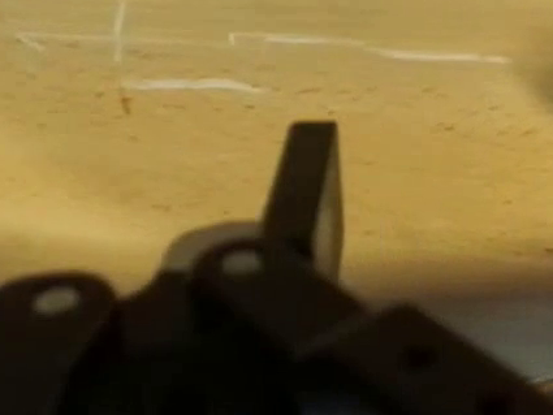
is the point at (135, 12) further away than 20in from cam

No

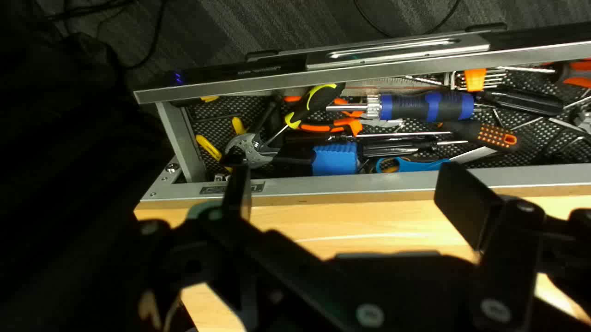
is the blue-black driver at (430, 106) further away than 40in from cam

No

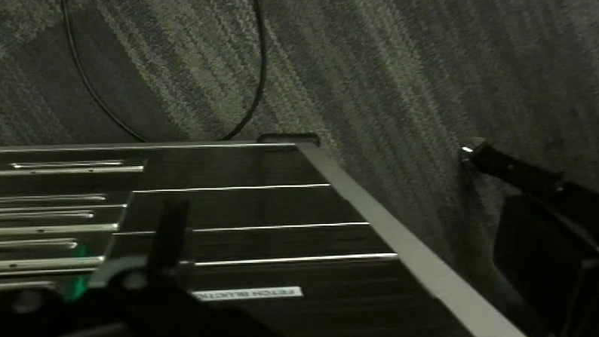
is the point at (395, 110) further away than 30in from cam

Yes

